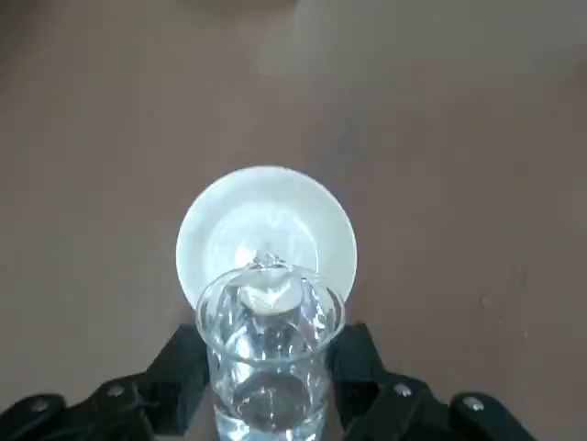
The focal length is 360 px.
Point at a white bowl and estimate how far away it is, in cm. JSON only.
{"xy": [273, 210], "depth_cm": 26.4}
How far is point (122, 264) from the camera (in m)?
0.260
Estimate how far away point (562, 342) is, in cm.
29.6
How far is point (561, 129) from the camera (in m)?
0.358
